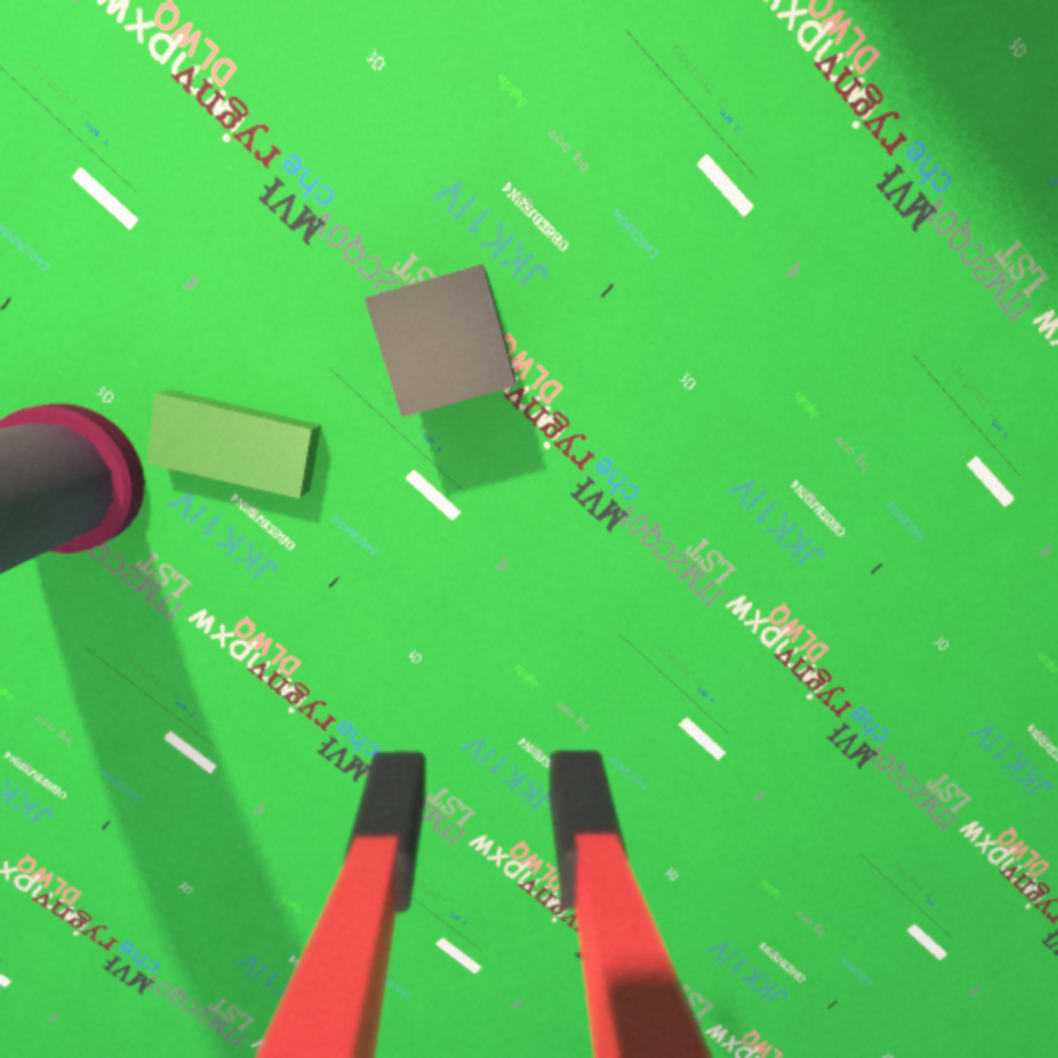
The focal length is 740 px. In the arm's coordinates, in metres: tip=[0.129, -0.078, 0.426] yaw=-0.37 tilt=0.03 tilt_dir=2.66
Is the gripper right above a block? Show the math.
Block: at (441, 341)
Where the gripper would land: (511, 441)
Gap right in the picture: about -0.037 m
Gap up in the picture: about 0.061 m
Picture right, in the arm's axes = (cos(yaw), sin(yaw)) = (cos(-0.37), sin(-0.37)) = (0.932, -0.362)
Picture up, in the arm's axes = (-sin(yaw), cos(yaw)) = (0.362, 0.932)
Move = gap right * picture right + gap up * picture up = -0.037 * (0.932, -0.362) + 0.061 * (0.362, 0.932) = (-0.012, 0.070) m
New position = tip + move = (0.129, -0.078) + (-0.012, 0.070) = (0.117, -0.008) m
Distance to move = sqrt((-0.012)^2 + 0.070^2) = 0.071 m
Lined up (within 0.02 m)? 0.071 >= 0.02, so no
